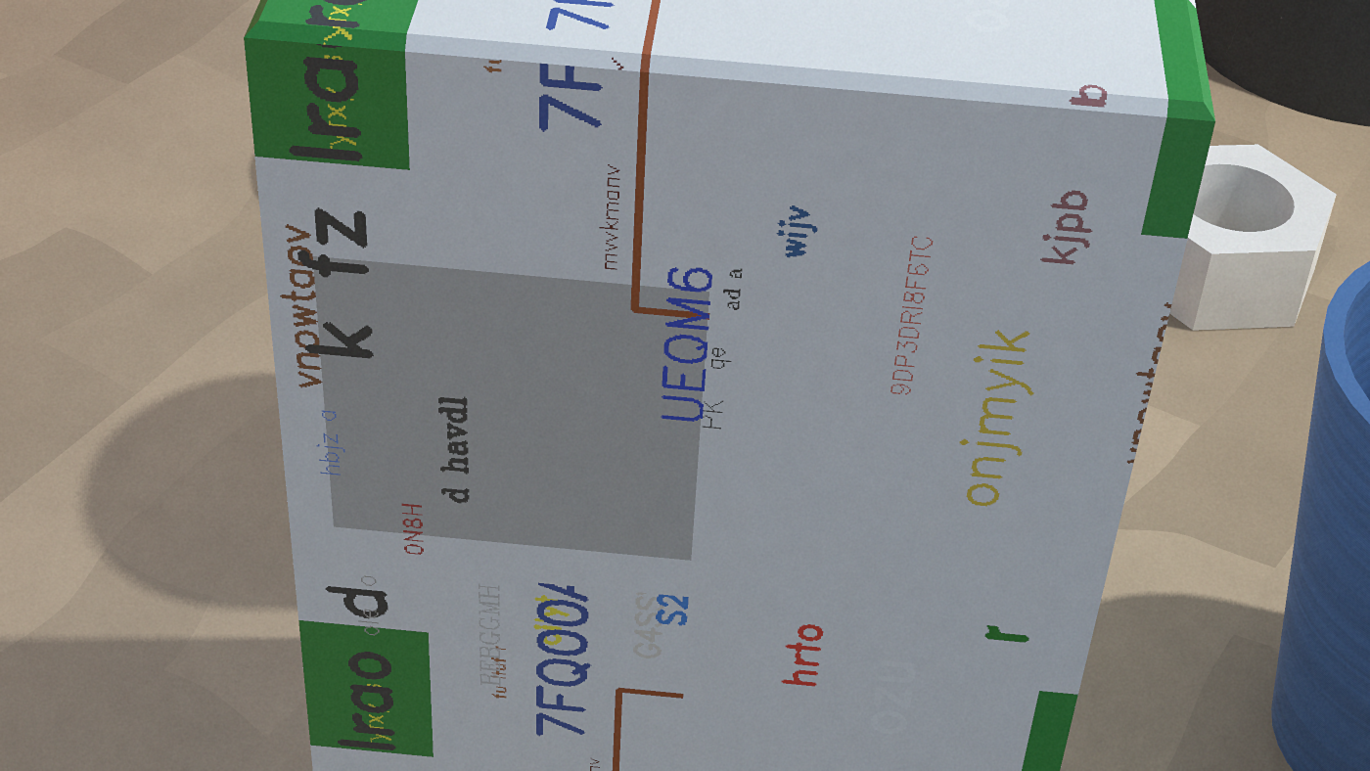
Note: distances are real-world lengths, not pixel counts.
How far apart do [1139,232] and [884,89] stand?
0.063 feet

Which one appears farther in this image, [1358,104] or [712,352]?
[1358,104]

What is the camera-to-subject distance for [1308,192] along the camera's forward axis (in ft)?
1.559

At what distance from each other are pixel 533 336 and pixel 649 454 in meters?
0.013

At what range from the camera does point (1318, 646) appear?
357 mm

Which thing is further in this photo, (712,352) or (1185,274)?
(1185,274)

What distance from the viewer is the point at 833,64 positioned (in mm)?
136

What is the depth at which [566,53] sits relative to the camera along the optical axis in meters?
0.136

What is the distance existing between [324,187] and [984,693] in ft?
0.209

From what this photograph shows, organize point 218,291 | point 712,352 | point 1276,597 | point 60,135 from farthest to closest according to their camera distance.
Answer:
point 60,135 > point 218,291 > point 1276,597 > point 712,352

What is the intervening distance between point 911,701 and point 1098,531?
0.022 meters

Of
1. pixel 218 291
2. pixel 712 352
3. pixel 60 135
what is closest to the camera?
pixel 712 352

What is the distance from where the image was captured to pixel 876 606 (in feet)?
0.538

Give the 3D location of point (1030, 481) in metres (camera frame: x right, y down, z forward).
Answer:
(0.024, 0.007, 0.155)

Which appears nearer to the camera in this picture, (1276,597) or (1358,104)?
(1276,597)

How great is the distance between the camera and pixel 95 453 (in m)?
0.426

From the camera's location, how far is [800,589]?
0.164m

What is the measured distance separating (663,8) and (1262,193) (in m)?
0.365

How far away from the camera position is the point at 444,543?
164mm

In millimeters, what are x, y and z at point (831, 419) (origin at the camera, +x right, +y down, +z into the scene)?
(10, 2, 153)

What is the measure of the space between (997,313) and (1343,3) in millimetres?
402

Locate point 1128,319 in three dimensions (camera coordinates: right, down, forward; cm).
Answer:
(2.9, -0.4, 14.5)

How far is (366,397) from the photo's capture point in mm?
155
